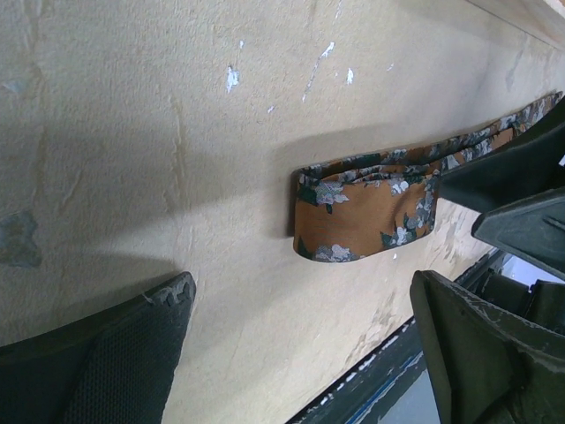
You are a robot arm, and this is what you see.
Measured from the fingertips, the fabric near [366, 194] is 4.9 centimeters away.
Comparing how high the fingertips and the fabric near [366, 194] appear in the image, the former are lower.
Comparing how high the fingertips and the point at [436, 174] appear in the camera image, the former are lower.
